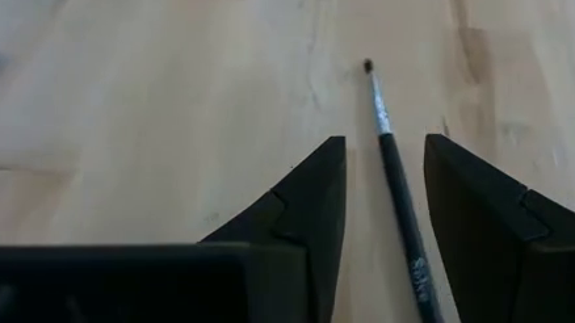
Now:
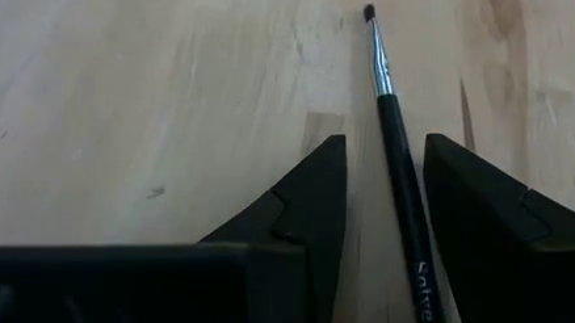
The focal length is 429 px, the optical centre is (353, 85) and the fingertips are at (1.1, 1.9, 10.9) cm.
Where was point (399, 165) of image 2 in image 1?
[399, 189]
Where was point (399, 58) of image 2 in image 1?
[395, 105]
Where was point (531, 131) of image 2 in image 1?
[498, 159]
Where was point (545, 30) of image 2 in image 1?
[509, 75]
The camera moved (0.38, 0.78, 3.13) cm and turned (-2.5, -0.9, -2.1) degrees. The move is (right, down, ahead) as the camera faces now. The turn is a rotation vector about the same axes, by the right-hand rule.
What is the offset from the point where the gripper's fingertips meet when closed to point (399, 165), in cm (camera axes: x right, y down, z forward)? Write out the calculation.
In image 1: (399, 189)
Lens distortion: small
Without the rotation = (399, 189) rotated by (2.5, 0.9, 2.1) degrees = (402, 171)
Shift in y = 171 - 165 = 6 px, too small to triangulate
Depth: about 10.0 cm
Right of the camera = (x - centre x) * depth / focal length = (399 - 353) * 10.0 / 429 = 1.1 cm
Down from the camera = (y - centre y) * depth / focal length = (165 - 85) * 10.0 / 429 = 1.9 cm
From the fingertips = (right, down, depth) - fingertips = (1.1, 1.9, 10.0) - (1.1, 1.9, 10.9) = (0.0, 0.0, -0.9) cm
Is that point where the fingertips would close? yes
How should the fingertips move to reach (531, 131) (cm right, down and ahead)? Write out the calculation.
In image 1: (498, 159)
Lens distortion: small
Without the rotation = (498, 159) rotated by (2.5, 0.9, 2.1) degrees = (502, 146)
Shift in x = 502 - 531 = -29 px
Pixels from centre = 502 - 353 = 149 px
Depth = (focal length * move right - pixels from centre * move ahead) / shift = (429 * 0.38 - 149 * 3.13) / (-29) = (163.02 - 466.37) / (-29) = -303.35 / (-29) = 10.5 cm
Right of the camera = (x - centre x) * depth / focal length = (531 - 353) * 10.5 / 429 = 4.4 cm
Down from the camera = (y - centre y) * depth / focal length = (131 - 85) * 10.5 / 429 = 1.1 cm
From the fingertips = (right, down, depth) - fingertips = (4.4, 1.1, 10.5) - (1.1, 1.9, 10.9) = (3.3, -0.8, -0.4) cm
Is that point where the fingertips would close? maybe
